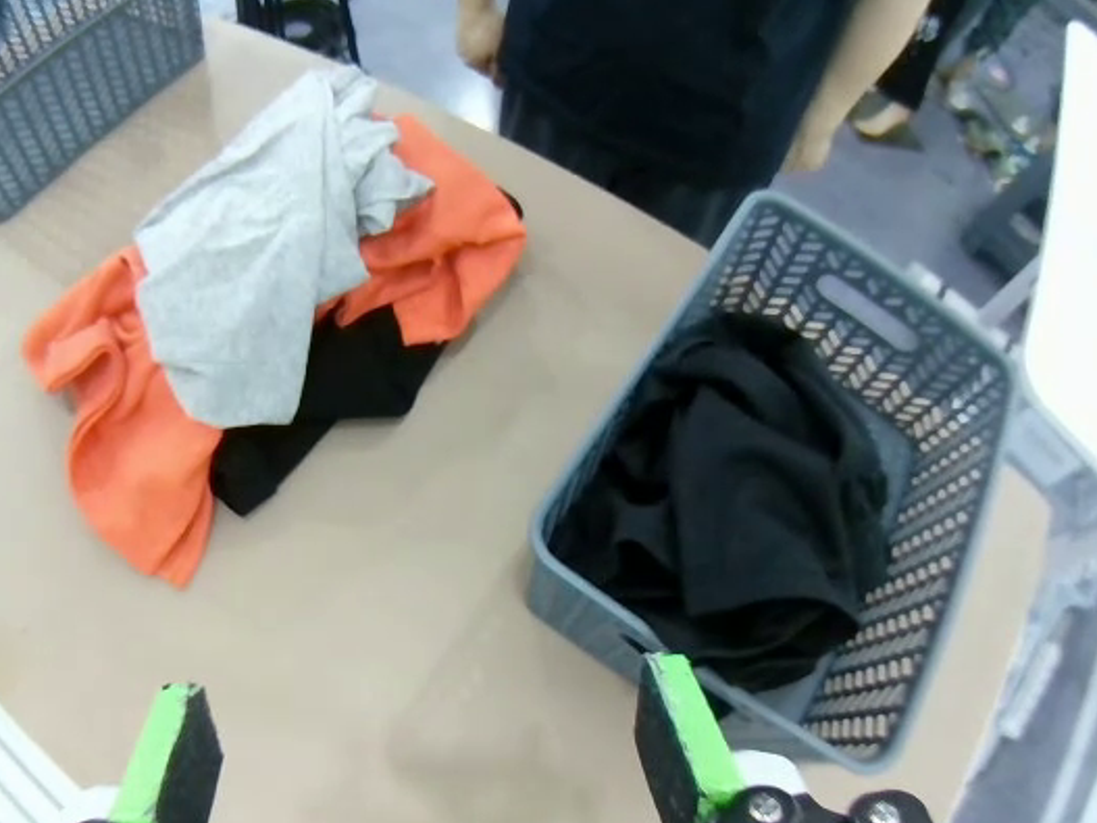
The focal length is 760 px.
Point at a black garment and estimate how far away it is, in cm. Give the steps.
Location: (365, 376)
Opposite edges: (238, 513), (399, 326)
Size in pixels = sqrt((399 - 238)^2 + (513 - 326)^2) = 247 px
Real size ≈ 16.1 cm
Depth = focal length * real size / size in pixels = 760 * 16.1 / 247 = 49.5 cm
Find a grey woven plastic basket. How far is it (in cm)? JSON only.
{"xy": [929, 382], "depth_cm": 46.9}
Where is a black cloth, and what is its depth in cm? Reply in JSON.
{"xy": [725, 521], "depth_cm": 32.0}
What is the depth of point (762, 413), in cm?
35.5
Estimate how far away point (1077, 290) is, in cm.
63.0
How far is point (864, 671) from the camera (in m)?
0.40
